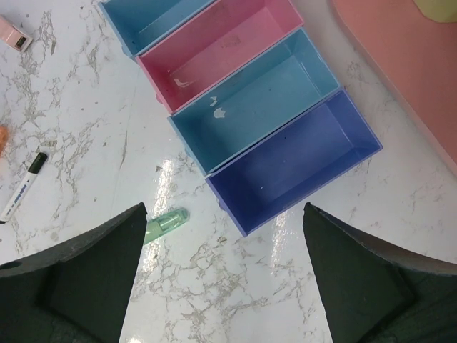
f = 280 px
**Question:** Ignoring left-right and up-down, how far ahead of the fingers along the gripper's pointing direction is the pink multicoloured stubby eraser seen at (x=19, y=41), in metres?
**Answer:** 0.304 metres

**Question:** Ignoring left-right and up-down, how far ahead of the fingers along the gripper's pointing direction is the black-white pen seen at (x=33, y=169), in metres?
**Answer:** 0.179 metres

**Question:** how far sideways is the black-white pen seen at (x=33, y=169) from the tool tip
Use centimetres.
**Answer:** 27.2 centimetres left

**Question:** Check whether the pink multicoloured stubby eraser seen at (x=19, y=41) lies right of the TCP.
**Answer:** Nope

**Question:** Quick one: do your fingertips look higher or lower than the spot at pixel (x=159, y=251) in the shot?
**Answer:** Higher

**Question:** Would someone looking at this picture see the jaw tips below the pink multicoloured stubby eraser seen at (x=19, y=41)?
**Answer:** Yep

